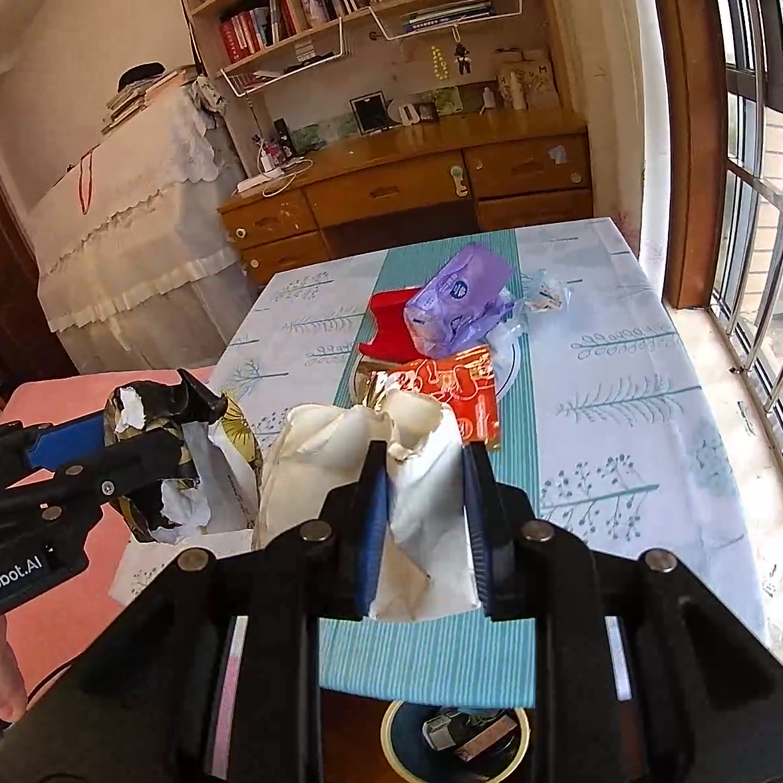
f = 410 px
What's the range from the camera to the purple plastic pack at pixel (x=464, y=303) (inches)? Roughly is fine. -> I'd say 19 inches.
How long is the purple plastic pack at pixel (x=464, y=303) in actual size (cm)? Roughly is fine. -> Best guess, 15 centimetres.
